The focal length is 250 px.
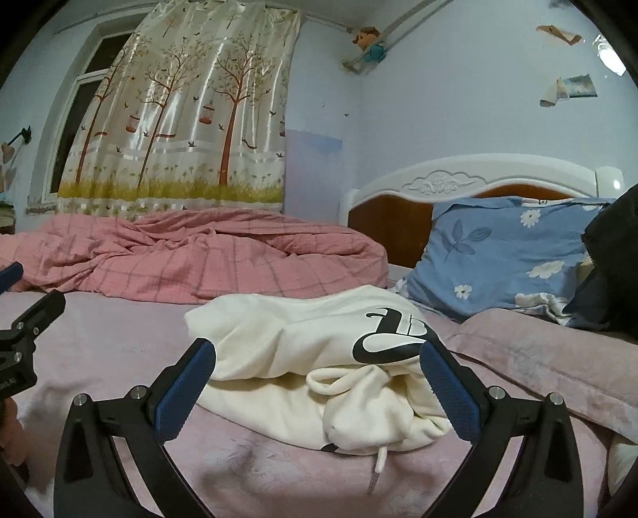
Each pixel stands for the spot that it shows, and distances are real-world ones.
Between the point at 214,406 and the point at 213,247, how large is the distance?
0.48 m

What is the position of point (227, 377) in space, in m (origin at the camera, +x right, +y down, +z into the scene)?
(-0.086, 0.102, 0.203)

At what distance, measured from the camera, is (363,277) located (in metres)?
0.72

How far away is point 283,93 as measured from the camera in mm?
1206

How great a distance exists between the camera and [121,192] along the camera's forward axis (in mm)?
954

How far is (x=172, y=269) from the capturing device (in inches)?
21.62

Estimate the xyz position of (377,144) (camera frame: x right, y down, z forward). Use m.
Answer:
(0.347, -0.724, 1.282)

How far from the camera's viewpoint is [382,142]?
4.086ft

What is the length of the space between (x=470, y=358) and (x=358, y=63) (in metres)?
1.94

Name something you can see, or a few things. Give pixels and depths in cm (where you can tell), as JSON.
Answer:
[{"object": "cream white hoodie", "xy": [295, 359], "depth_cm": 20.1}, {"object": "pink bed sheet", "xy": [120, 339], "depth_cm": 31.4}, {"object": "blue flowered pillow", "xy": [507, 259], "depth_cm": 49.8}, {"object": "dark garment", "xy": [614, 259]}]

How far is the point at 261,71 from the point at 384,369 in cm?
169.0

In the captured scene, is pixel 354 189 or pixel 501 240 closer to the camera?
pixel 501 240

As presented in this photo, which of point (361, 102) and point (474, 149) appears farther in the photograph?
point (361, 102)

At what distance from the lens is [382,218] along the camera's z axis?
3.786ft

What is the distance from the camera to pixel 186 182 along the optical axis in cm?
101.4

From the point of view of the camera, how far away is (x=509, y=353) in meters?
0.26

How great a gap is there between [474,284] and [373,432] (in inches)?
20.72

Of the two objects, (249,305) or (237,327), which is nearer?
(237,327)
